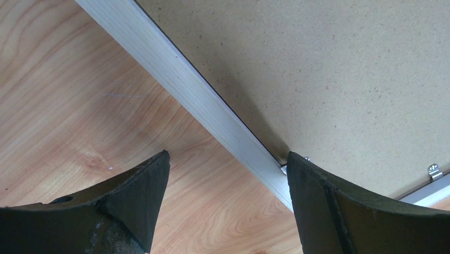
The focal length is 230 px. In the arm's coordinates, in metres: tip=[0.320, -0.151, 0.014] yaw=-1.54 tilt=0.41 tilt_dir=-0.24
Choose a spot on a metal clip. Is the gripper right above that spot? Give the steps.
Metal clip: pixel (435, 173)
Spot straight below the gripper: (226, 152)
Offset right in the picture: about 0.181 m
Offset up in the picture: about -0.037 m
Picture right, in the arm's axes = (cos(yaw), sin(yaw)) = (cos(-1.54), sin(-1.54)) = (0.031, -1.000)
Picture up, in the arm's axes = (-sin(yaw), cos(yaw)) = (1.000, 0.031)
Move = offset right * picture right + offset up * picture up = 0.181 * (0.031, -1.000) + (-0.037) * (1.000, 0.031) = (-0.031, -0.182) m
Goal = tip + move = (0.320, -0.151) + (-0.031, -0.182) = (0.289, -0.333) m
Length of the move = sqrt((-0.031)^2 + (-0.182)^2) = 0.185 m
Lined up (within 0.02 m)? 0.185 >= 0.02, so no
